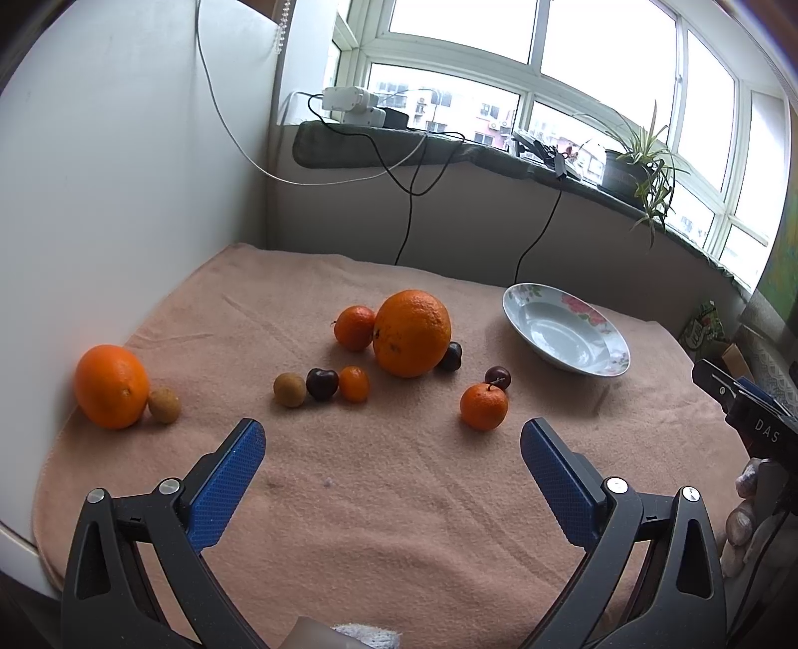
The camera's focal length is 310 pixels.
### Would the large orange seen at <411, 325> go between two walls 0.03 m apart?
nope

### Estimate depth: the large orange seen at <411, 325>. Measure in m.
0.230 m

